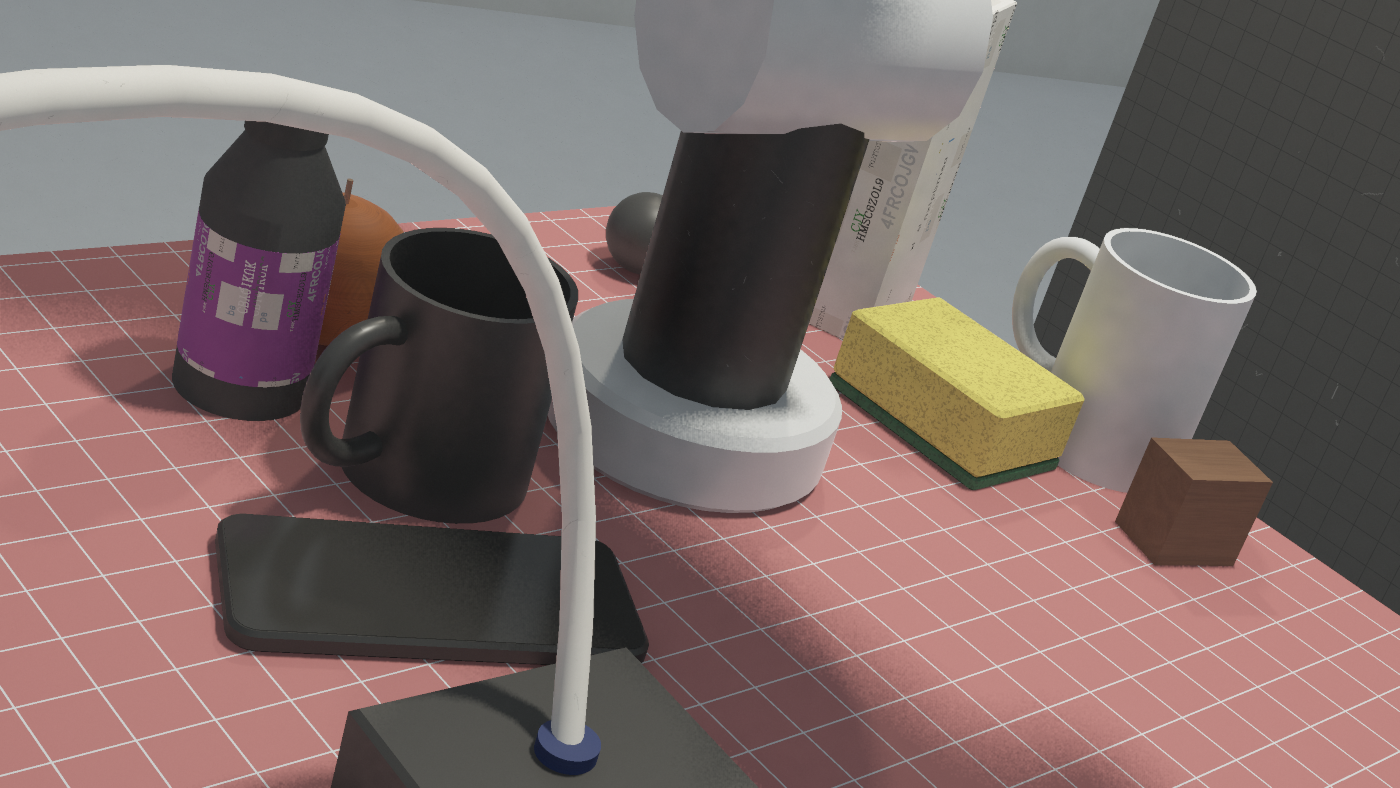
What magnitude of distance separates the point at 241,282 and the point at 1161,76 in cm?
73.8

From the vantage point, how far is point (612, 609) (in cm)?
67.5

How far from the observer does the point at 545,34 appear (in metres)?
4.066

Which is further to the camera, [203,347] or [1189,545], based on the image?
[1189,545]

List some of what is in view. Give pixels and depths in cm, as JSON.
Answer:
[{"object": "phone", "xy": [407, 591], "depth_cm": 65.2}]

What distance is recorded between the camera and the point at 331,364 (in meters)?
0.659

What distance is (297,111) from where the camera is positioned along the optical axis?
39.9cm

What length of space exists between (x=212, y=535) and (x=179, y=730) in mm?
103

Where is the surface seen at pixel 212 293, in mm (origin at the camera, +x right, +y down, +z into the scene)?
(-178, -37, 712)

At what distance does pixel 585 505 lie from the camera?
558 mm

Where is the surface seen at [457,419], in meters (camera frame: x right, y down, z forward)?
(-0.086, 0.009, 0.689)

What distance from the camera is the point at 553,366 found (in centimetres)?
54.1

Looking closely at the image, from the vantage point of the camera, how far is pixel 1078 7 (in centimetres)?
472.2

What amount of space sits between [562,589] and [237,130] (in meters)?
2.796

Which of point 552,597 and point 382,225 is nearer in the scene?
point 552,597

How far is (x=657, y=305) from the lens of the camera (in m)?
0.762

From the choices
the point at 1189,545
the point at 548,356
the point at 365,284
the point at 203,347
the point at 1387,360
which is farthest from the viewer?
the point at 1387,360

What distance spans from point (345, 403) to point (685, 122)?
0.578 feet
